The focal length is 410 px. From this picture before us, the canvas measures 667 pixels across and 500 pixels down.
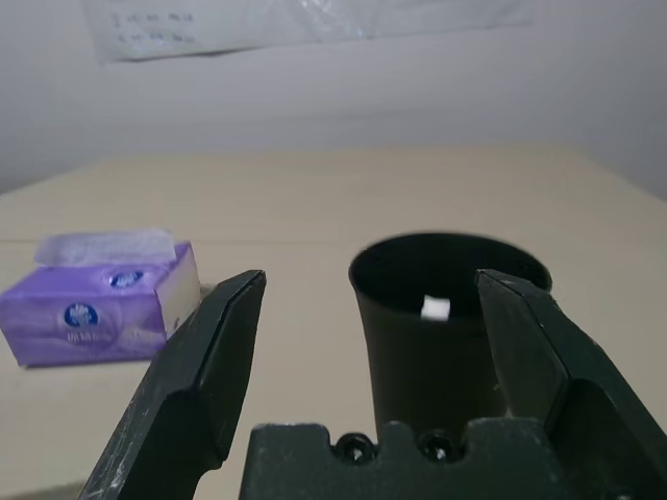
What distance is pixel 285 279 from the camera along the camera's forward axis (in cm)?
42.5

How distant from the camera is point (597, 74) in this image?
1122 mm

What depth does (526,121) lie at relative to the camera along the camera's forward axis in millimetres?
1203

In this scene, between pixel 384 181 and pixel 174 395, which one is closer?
pixel 174 395

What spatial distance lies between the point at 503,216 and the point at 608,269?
0.566 ft

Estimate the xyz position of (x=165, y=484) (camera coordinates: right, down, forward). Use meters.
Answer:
(-0.028, 0.041, 0.071)

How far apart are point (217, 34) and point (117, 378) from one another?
1.148m

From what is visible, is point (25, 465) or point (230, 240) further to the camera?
point (230, 240)

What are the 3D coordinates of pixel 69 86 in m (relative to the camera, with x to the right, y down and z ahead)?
(-0.834, -0.529, 1.310)

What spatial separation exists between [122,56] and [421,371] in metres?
1.422

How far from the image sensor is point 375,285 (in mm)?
199

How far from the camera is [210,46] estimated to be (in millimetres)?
1194

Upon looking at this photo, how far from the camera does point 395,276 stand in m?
0.207

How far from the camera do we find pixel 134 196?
771 millimetres

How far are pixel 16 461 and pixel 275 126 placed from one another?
1.168 meters

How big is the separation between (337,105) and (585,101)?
28.02 inches

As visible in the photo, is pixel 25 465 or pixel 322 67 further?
pixel 322 67

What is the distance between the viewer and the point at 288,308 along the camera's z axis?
1.220 ft

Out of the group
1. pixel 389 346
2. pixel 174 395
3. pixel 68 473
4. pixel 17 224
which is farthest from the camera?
pixel 17 224

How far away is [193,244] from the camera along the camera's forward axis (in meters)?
0.532

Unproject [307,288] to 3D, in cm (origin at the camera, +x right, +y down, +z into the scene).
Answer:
(-2.0, 3.7, 40.5)

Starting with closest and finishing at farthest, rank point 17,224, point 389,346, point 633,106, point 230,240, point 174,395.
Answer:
point 174,395 < point 389,346 < point 230,240 < point 17,224 < point 633,106

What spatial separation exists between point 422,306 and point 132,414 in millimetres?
164
